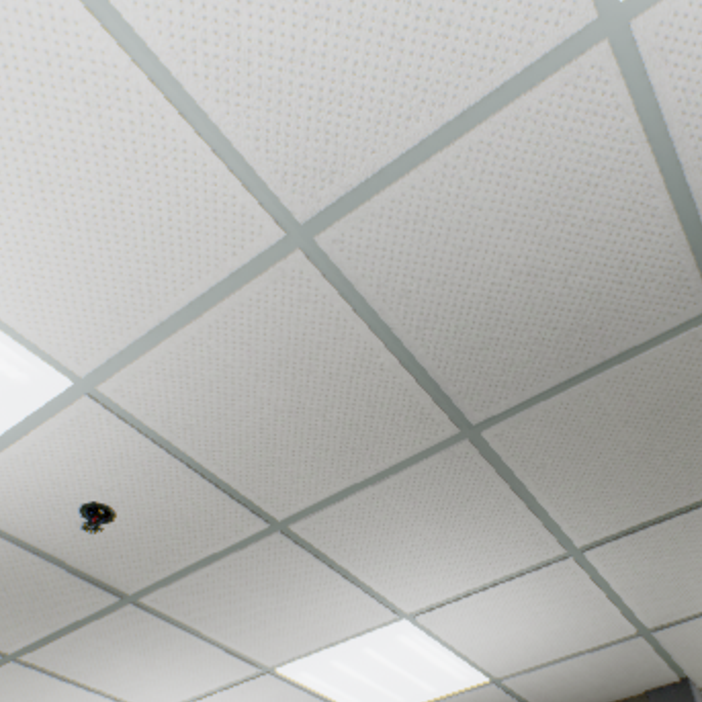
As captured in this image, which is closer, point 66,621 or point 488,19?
point 488,19

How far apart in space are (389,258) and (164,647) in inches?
108

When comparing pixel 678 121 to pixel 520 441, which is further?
pixel 520 441

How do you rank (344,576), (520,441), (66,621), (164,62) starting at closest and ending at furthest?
1. (164,62)
2. (520,441)
3. (344,576)
4. (66,621)

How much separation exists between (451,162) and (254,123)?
532 millimetres

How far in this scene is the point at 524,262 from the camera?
81.7 inches

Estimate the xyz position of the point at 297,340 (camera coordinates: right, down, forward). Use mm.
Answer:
(-169, -18, 2302)

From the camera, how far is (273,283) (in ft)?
7.13

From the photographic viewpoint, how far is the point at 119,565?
3139 millimetres

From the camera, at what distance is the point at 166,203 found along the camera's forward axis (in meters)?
2.04

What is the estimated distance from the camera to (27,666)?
3779mm

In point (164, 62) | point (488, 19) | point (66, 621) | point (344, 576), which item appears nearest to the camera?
point (488, 19)

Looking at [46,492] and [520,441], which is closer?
[520,441]

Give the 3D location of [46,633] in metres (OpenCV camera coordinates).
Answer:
(-1.62, 1.53, 3.54)

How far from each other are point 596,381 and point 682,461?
64cm

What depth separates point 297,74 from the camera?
181 cm

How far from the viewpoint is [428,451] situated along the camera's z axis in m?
2.61

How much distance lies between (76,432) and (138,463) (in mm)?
248

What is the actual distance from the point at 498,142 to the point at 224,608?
2.65 m

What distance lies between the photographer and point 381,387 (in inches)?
94.8

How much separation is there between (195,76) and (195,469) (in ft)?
4.89

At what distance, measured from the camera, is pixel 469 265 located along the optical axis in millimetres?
2092

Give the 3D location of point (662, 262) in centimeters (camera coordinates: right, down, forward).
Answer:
(99, -27, 204)
